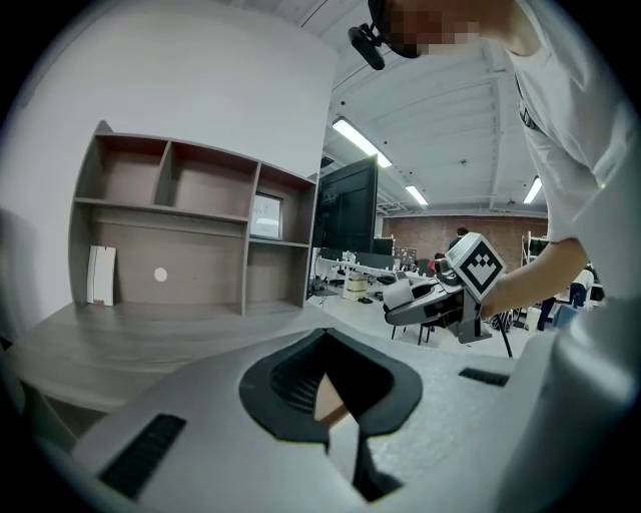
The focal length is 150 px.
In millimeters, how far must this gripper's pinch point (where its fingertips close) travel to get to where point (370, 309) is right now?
2927

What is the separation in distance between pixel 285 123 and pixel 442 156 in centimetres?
303.8

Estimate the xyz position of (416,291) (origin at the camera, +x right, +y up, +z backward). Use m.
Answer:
(0.179, -0.068, -0.258)

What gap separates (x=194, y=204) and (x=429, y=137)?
9.979 feet

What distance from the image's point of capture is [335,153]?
2.605m

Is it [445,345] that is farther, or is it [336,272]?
[336,272]

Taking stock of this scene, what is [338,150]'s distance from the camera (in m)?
2.499

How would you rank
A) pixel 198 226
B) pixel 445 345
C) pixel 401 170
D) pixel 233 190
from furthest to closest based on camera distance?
pixel 401 170, pixel 445 345, pixel 233 190, pixel 198 226

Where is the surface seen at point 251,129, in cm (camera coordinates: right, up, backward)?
(-31.3, 56.1, -52.5)

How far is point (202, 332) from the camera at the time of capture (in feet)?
1.094

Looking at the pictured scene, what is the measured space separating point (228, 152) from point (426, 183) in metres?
4.309

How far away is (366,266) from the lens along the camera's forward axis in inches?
111.28

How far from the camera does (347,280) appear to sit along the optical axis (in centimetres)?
320.5

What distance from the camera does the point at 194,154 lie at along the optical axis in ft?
1.225

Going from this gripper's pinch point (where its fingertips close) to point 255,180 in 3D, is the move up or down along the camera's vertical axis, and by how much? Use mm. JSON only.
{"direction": "up", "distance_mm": 310}

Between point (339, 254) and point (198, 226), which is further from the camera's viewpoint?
point (339, 254)

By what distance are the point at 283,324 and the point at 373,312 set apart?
247.2 cm

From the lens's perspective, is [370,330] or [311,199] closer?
[311,199]

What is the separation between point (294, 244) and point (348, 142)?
8.449 feet

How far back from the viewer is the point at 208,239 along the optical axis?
1.623ft

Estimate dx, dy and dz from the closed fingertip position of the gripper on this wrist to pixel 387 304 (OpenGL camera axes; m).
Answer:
(0.103, -0.030, -0.132)

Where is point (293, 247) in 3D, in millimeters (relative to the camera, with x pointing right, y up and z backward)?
(-137, 36, -727)

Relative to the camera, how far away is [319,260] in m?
3.872

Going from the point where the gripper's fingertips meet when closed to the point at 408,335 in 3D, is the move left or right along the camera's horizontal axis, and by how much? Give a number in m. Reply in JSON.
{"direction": "right", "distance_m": 1.196}

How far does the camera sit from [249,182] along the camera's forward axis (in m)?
0.541

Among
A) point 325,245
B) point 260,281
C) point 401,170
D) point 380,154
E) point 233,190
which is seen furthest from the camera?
point 401,170

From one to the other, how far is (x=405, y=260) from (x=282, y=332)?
251.9 centimetres
